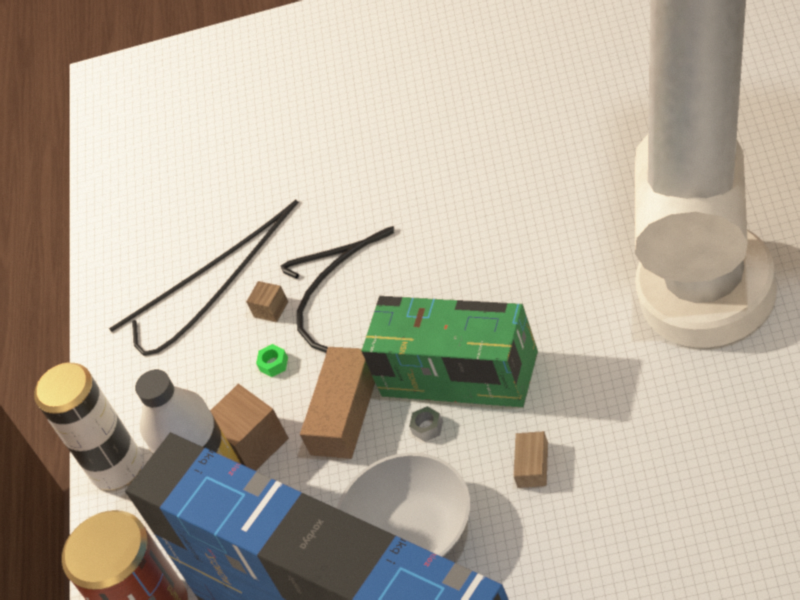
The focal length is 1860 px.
**Question:** Quick one: depth of the box @ [338, 404]? Answer in m.
**Answer:** 1.65

**Question:** So how far away from us is the nut @ [273, 366] in this picture? Answer in m.
**Answer:** 1.72

**Question:** Work out how far point [369, 134] is from the camera's viewpoint. Answer in m.
**Answer:** 1.90

**Question:** 1 metre: is point [760, 430] farther than that from the camera? Yes or no?
**Answer:** Yes.

**Question:** Judging from the image, how far is point [192, 81] from the nut @ [273, 366]? Answer in m.
**Answer:** 0.43

